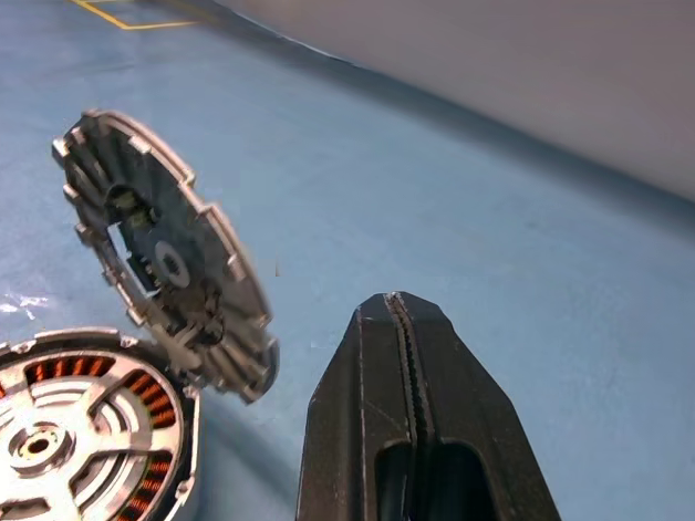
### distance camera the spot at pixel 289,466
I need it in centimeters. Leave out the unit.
18.9

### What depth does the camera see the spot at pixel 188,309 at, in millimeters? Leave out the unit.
143

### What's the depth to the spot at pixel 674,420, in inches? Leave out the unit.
9.4

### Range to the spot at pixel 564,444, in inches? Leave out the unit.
8.6

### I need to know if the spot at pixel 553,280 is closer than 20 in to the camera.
Yes

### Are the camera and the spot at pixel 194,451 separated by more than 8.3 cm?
Yes

